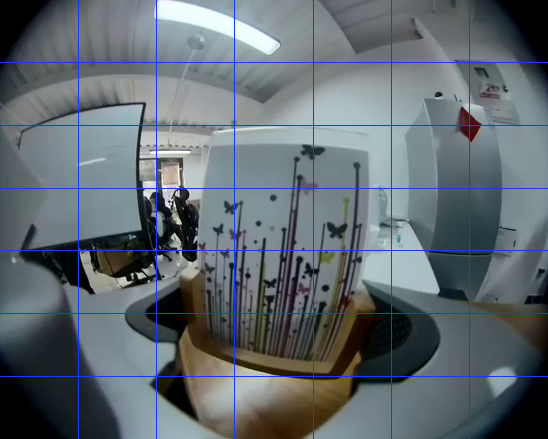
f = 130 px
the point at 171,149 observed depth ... 2.9 metres
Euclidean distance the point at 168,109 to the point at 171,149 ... 1.4 metres
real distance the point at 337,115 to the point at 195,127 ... 3.2 metres
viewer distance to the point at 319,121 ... 1.4 metres
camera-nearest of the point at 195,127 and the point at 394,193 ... the point at 394,193
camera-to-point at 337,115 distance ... 1.3 metres
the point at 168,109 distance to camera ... 1.8 metres
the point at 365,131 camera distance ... 1.1 metres
